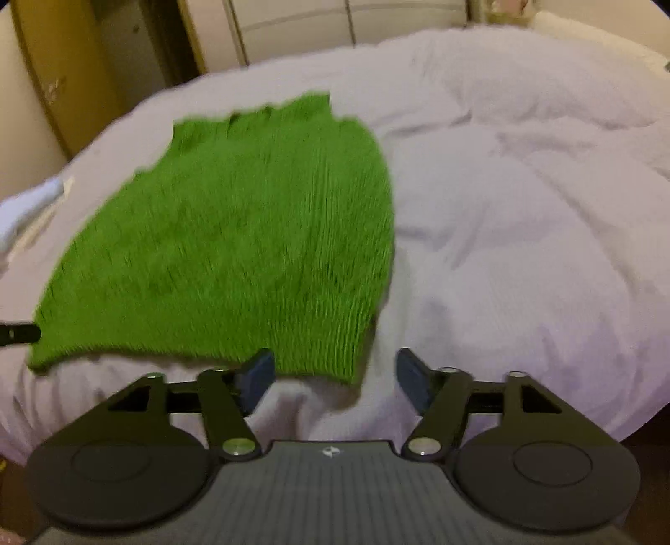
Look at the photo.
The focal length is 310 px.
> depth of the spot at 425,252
Somewhere near 0.215 m.
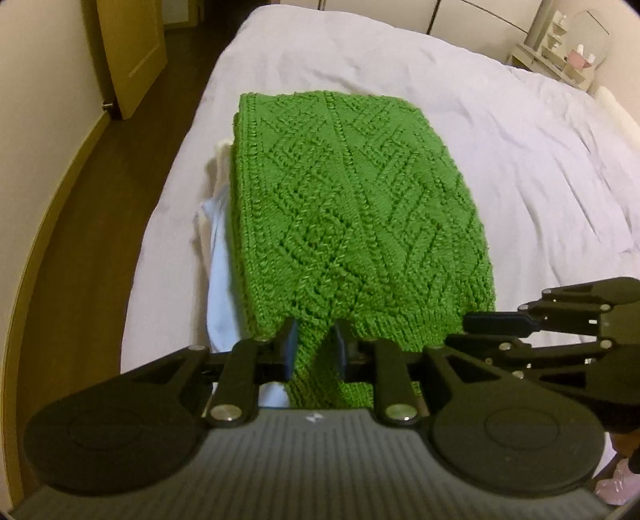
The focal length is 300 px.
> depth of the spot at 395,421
Somewhere near 0.056 m.
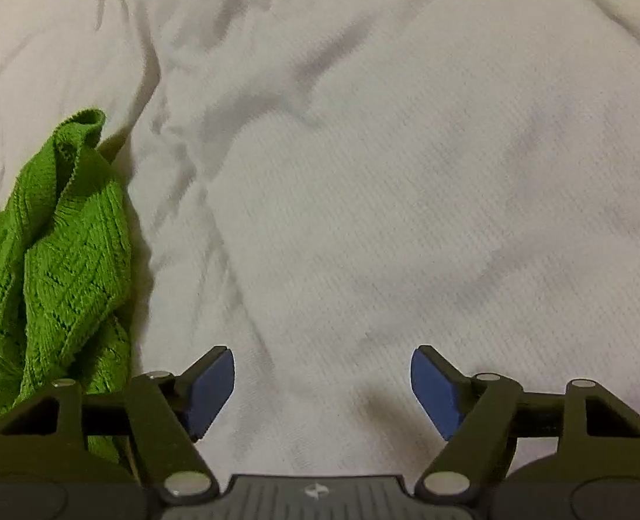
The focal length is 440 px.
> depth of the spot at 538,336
Somewhere near 0.185 m.
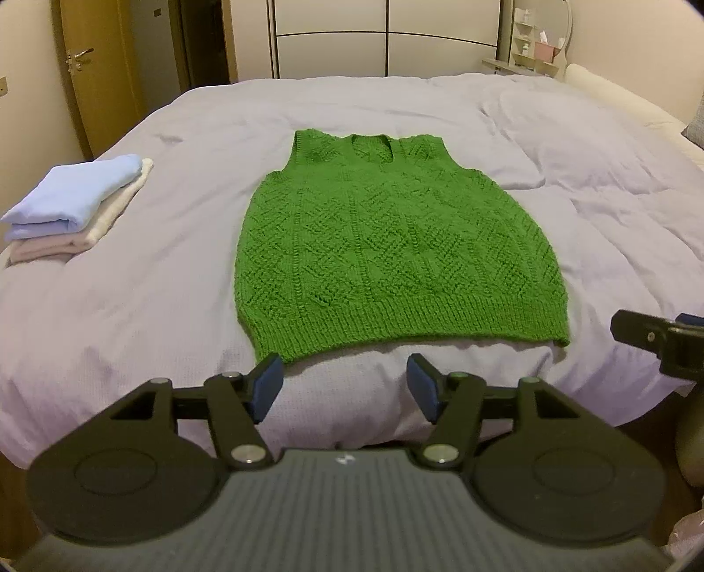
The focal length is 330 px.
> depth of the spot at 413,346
Somewhere near 0.297 m.
